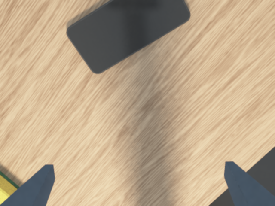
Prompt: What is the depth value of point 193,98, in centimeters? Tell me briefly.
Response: Point 193,98 is at a depth of 44.3 cm.

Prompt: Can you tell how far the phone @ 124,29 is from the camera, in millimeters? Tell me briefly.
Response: Seen from the camera, the phone @ 124,29 lies at a depth of 397 mm.

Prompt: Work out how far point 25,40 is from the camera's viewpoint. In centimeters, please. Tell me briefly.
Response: The camera sees point 25,40 at a depth of 40.9 cm.

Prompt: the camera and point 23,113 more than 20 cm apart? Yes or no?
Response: yes

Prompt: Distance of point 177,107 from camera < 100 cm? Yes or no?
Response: yes

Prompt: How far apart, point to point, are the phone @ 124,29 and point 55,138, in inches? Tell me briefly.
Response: The distance of the phone @ 124,29 from point 55,138 is about 7.4 in.

